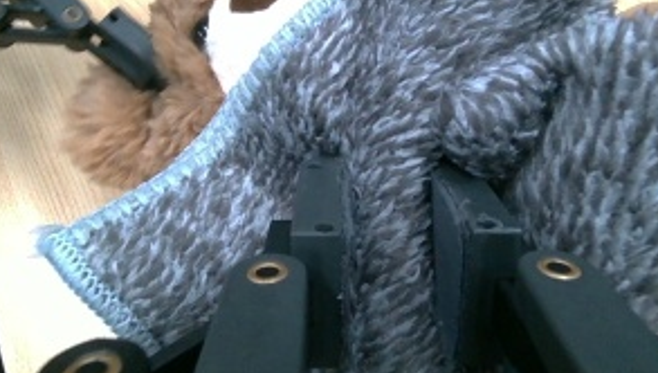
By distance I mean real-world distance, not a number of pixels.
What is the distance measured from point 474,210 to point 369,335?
0.105 feet

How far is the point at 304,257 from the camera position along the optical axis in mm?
76

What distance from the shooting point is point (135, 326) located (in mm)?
99

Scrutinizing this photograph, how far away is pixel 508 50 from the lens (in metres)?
0.097

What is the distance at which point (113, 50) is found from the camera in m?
0.176

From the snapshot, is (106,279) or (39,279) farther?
(39,279)

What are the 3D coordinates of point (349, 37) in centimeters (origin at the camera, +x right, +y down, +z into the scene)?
(0.4, -3.1, 10.0)

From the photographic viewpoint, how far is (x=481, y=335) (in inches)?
3.15

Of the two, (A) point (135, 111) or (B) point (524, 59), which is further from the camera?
(A) point (135, 111)

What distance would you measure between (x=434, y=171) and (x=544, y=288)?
3.5 cm

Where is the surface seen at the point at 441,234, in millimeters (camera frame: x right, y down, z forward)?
(21, 9, 89)

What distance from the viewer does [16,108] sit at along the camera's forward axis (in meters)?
0.257

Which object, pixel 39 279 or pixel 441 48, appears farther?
pixel 39 279

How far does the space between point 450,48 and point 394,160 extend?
0.025 meters

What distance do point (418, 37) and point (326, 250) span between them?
0.049m

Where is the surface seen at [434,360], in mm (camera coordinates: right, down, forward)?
(20, 32, 93)

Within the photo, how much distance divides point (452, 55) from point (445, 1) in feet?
0.036

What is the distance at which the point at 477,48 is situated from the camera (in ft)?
0.313

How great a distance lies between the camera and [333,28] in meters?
0.099

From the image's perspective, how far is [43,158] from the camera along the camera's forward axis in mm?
239
